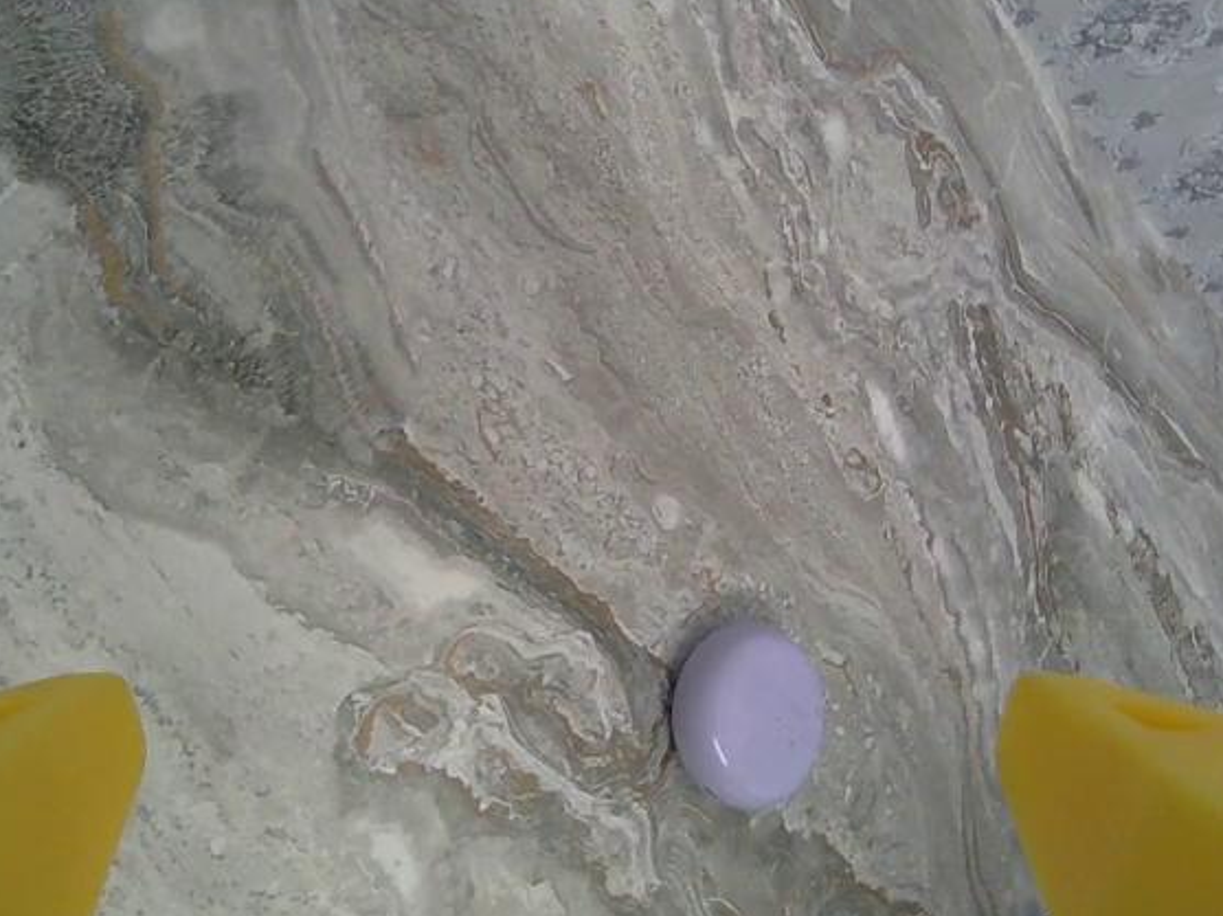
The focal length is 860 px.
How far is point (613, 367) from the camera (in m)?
0.249
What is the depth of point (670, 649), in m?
0.245
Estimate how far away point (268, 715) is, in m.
0.182
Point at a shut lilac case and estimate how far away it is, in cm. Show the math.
Location: (745, 715)
Edges: (747, 622), (747, 809)
Size in the image = 809 - 622 = 187 px
True size ≈ 4.9 cm
Distance from the camera = focal length × true size / size in the image = 860 × 4.9 / 187 = 22.5 cm
